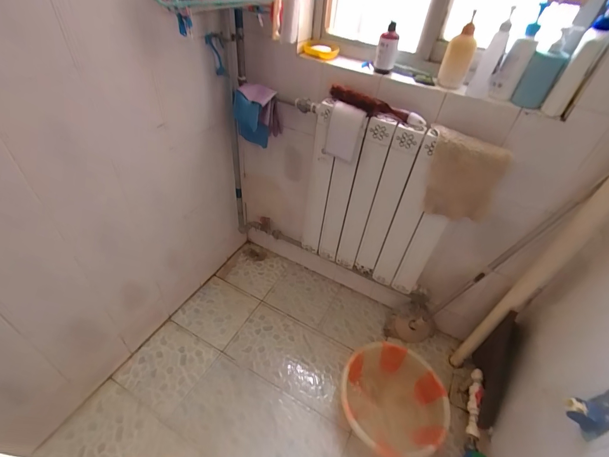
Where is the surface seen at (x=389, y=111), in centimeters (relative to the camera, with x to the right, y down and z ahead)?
(26.3, -36.0, 97.4)

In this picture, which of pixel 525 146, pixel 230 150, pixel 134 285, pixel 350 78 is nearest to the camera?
pixel 525 146

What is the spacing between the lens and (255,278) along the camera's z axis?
1.66 metres

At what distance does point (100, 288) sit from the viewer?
106.6 cm

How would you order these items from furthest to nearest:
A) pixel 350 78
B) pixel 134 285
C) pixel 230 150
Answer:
1. pixel 230 150
2. pixel 134 285
3. pixel 350 78

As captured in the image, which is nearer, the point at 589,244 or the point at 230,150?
the point at 589,244

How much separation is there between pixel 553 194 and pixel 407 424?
3.088 feet

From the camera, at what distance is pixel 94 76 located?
768 mm

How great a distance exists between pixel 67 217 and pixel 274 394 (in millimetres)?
957

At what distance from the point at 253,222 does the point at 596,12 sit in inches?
54.22

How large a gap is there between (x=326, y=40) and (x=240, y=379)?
1373 millimetres

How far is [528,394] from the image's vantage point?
96.0 centimetres

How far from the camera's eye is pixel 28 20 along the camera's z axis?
2.255ft

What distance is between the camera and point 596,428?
64.6 centimetres

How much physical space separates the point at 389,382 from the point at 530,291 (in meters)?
0.63

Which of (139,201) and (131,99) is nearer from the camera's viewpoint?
(131,99)

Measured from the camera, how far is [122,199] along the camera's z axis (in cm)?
101.8

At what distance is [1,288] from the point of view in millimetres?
776

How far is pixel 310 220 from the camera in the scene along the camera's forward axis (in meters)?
1.46

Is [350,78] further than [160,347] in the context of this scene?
No

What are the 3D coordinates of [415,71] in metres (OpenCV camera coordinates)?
(0.368, -0.522, 1.048)

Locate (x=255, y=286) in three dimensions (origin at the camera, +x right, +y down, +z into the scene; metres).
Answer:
(-0.249, 0.299, 1.619)

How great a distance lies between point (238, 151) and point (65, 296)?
0.81 m
